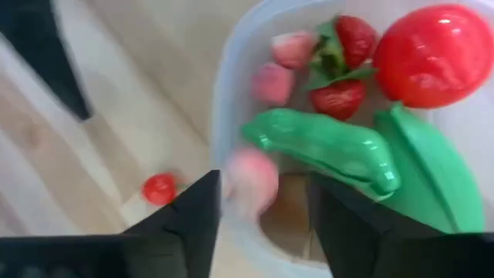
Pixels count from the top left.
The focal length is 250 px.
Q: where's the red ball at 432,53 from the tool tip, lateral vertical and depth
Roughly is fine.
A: Right 3 in, up 2 in, forward 1 in.
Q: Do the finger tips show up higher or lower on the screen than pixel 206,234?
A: Higher.
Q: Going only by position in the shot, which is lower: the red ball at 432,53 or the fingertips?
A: The fingertips.
